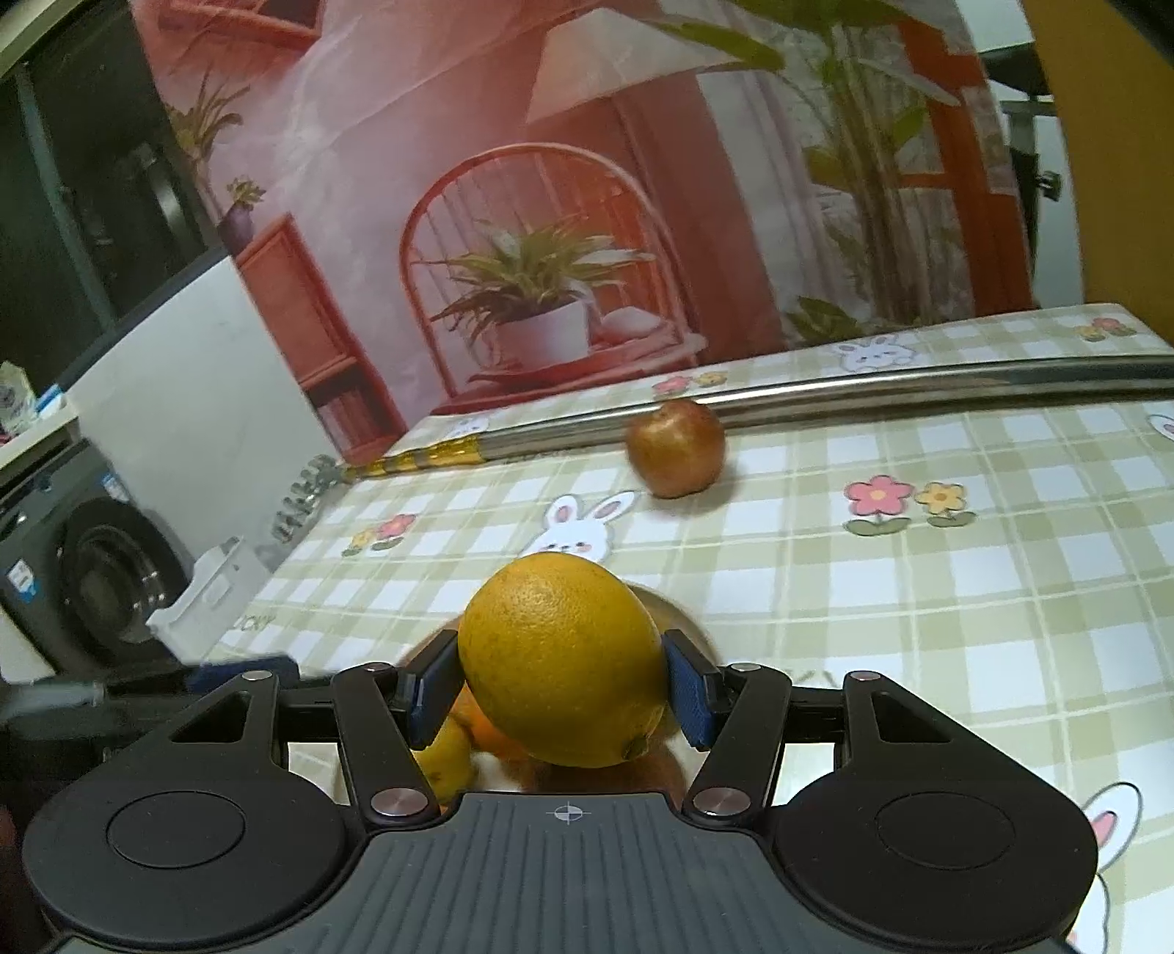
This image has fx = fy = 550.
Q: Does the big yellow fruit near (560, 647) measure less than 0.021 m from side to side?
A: No
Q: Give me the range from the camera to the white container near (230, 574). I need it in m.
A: 1.134 m
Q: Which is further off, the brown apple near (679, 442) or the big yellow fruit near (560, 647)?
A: The brown apple
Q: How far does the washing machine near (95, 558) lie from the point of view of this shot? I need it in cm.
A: 107.2 cm
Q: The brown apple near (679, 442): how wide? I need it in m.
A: 0.063 m
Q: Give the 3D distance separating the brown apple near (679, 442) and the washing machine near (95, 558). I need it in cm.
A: 152.9 cm
